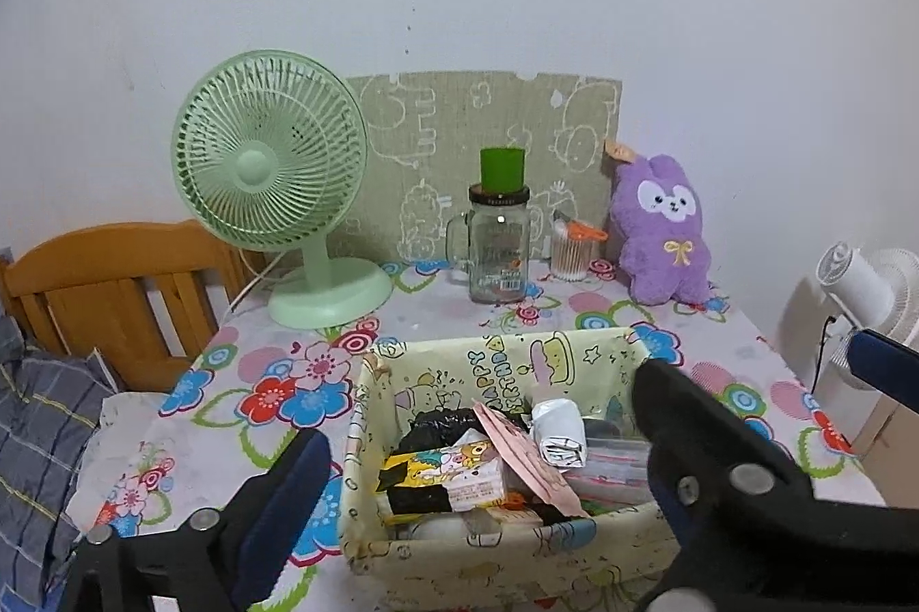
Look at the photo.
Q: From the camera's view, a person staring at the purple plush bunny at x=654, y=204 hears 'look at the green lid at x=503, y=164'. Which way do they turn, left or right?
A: Left.
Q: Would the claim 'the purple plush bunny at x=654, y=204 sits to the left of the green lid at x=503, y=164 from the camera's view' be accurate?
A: No.
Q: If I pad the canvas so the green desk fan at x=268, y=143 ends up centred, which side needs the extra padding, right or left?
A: Left.
